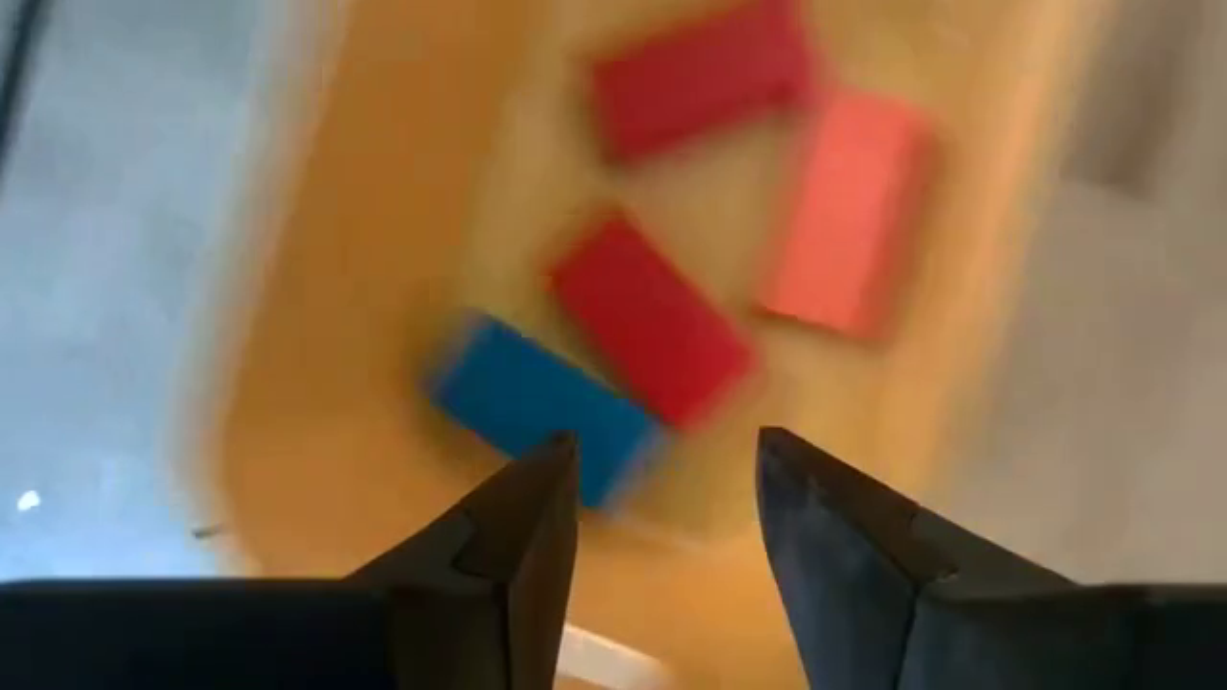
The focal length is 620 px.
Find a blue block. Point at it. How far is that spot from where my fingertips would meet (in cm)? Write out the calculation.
Where the fingertips would meet: pixel (675, 459), depth ≈ 11.0 cm
Blue block: pixel (547, 407), depth ≈ 16.5 cm
Ahead = object depth - fingertip depth = 16.5 - 11.0 = 5.5 cm
Right of the fingertips ≈ -2.9 cm
Down from the fingertips ≈ -0.4 cm
Distance = sqrt(ahead^2 + right^2 + down^2) = sqrt(5.5^2 + (-2.9)^2 + (-0.4)^2) = 6.2 cm
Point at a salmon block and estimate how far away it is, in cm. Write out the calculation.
Position in the image: (850, 211)
Edges: (819, 329), (882, 98)
Apparent size = sqrt((882 - 819)^2 + (329 - 98)^2) = 239 px
Real size ≈ 6.0 cm
Depth = focal length * real size / apparent size = 620 * 6.0 / 239 = 15.6 cm
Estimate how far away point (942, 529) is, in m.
0.069
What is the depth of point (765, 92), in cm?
15.9
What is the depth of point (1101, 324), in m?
0.163
